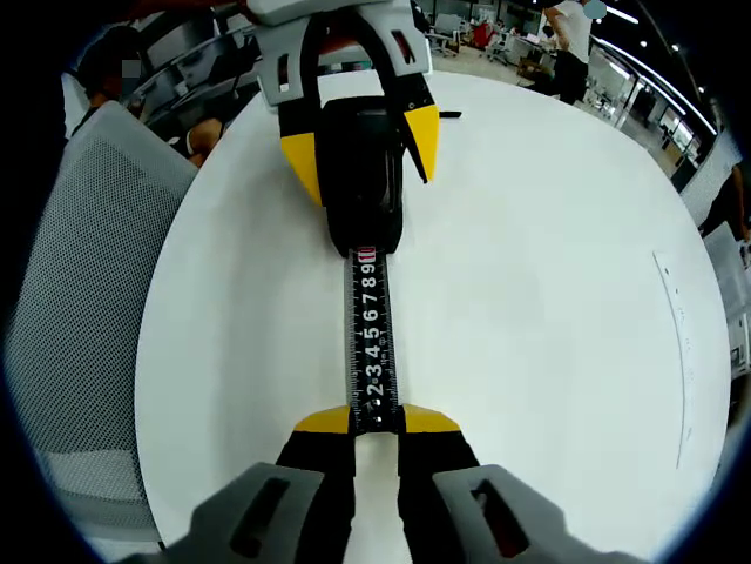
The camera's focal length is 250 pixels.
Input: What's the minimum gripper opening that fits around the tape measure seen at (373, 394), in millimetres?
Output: 23mm
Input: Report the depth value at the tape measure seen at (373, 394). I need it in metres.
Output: 0.116m
